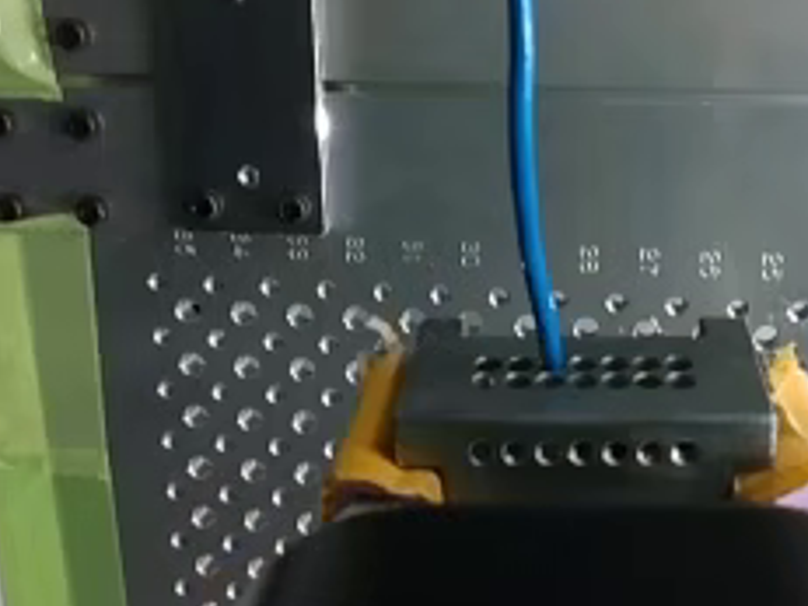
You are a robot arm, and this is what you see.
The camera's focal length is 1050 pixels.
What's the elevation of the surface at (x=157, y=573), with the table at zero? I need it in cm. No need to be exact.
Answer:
About 0 centimetres
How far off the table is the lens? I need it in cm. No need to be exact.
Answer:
About 33 centimetres
